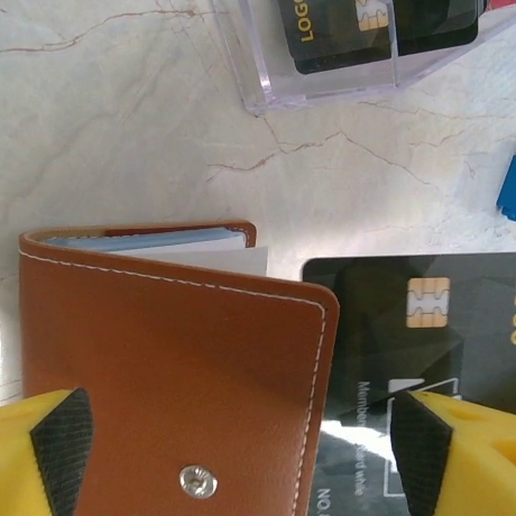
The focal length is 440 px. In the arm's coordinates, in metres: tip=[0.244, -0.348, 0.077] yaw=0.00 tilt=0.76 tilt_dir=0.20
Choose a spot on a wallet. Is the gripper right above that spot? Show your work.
Wallet: pixel (201, 365)
Where the gripper would land: (241, 414)
Error right in the picture ≈ -0.004 m
Error up in the picture ≈ 0.010 m
Picture right, in the arm's axes = (cos(yaw), sin(yaw)) = (cos(0.00), sin(0.00)) = (1.000, 0.000)
Picture up, in the arm's axes = (-sin(yaw), cos(yaw)) = (0.000, 1.000)
Move = error right × picture right + error up × picture up = -0.004 × (1.000, 0.000) + 0.010 × (0.000, 1.000) = (-0.004, 0.010) m
New position = tip + move = (0.244, -0.348) + (-0.004, 0.010) = (0.240, -0.338) m
Length of the move = √((-0.004)² + 0.010²) = 0.011 m
Lined up (within 0.02 m)? 0.011 < 0.02, so yes
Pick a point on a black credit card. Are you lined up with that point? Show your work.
Black credit card: pixel (458, 325)
Where the gripper would land: (241, 414)
Error right in the picture ≈ 0.039 m
Error up in the picture ≈ 0.017 m
Picture right, in the arm's axes = (cos(yaw), sin(yaw)) = (cos(0.00), sin(0.00)) = (1.000, 0.000)
Picture up, in the arm's axes = (-sin(yaw), cos(yaw)) = (0.000, 1.000)
Move = error right × picture right + error up × picture up = 0.039 × (1.000, 0.000) + 0.017 × (0.000, 1.000) = (0.039, 0.017) m
New position = tip + move = (0.244, -0.348) + (0.039, 0.017) = (0.283, -0.331) m
Length of the move = √(0.039² + 0.017²) = 0.043 m
Lined up (within 0.02 m)? 0.043 ≥ 0.02, so no
